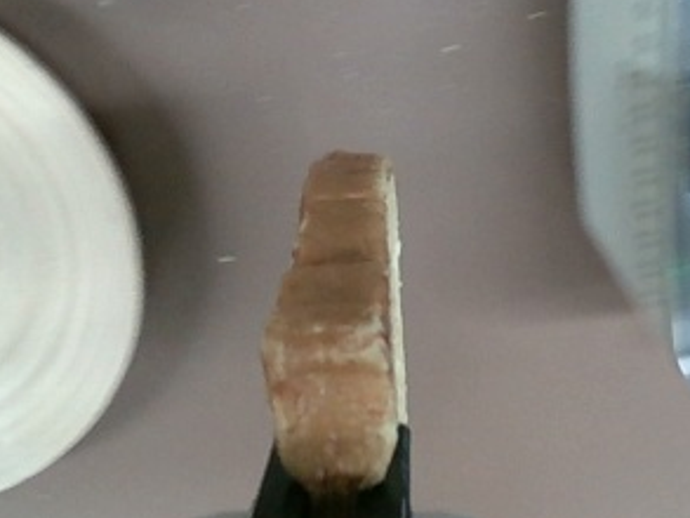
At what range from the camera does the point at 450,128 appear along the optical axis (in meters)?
0.488

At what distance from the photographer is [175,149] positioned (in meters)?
0.499

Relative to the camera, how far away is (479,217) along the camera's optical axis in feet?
1.669

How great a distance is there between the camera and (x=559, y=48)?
46.9cm

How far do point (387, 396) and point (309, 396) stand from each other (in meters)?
0.011

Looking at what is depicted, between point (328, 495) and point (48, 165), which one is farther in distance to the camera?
point (48, 165)

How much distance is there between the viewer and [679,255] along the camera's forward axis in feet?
1.070

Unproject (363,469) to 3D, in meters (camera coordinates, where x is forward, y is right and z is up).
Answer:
(0.138, 0.003, -0.030)

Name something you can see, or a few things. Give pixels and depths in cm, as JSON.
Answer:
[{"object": "toast", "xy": [340, 330], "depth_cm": 12.7}]

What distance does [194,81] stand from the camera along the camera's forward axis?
1.584 feet

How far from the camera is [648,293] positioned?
0.365 metres

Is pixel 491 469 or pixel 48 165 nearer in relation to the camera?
pixel 48 165

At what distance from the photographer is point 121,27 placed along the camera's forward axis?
18.60 inches

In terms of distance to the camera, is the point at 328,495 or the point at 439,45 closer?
the point at 328,495

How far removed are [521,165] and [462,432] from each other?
0.170 meters

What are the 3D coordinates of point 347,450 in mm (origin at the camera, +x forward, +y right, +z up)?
(136, 1, -27)

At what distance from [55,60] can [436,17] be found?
202 mm
